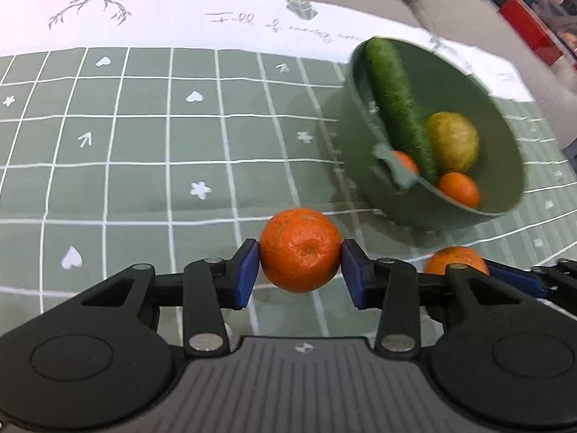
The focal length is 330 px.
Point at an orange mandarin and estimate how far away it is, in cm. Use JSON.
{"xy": [300, 249], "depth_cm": 14.0}
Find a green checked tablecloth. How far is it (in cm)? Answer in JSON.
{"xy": [127, 161], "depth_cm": 22.1}
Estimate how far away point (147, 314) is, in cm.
7.4
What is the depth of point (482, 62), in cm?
57.9
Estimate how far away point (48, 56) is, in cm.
24.6
